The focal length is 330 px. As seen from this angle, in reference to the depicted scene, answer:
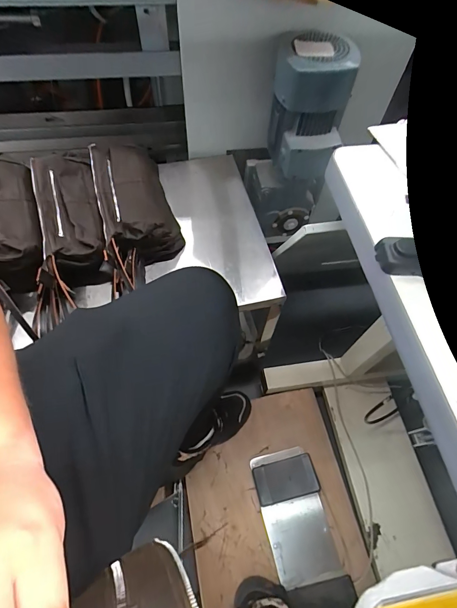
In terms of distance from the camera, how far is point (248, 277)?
0.695 m

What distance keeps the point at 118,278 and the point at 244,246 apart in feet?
0.913

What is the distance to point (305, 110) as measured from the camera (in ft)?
2.013

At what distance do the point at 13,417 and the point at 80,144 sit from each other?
4.417 ft

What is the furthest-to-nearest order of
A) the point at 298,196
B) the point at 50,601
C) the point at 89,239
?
the point at 298,196
the point at 89,239
the point at 50,601

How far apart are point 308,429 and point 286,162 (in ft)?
2.231

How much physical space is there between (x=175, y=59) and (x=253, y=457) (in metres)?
0.943

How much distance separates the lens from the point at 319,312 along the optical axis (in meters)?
1.166

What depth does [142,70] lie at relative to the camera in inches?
27.87

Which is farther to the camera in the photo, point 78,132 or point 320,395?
point 78,132

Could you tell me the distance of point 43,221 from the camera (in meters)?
0.619

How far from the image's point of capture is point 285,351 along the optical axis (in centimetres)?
112.3

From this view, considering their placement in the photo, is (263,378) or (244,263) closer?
(244,263)

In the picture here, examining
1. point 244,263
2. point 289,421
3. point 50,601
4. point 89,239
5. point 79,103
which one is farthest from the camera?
point 79,103

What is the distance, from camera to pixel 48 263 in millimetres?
596

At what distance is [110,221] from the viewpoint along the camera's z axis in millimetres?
650

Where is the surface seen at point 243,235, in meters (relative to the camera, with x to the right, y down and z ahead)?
(0.034, -0.156, 0.751)

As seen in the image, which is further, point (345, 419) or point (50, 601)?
point (345, 419)

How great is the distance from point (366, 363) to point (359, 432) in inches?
8.73

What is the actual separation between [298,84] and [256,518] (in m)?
0.931

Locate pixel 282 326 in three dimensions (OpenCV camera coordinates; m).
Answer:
(0.189, 0.078, 1.161)

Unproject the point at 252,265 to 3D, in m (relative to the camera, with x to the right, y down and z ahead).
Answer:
(0.052, -0.083, 0.714)

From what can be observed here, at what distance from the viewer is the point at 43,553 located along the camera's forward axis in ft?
0.500
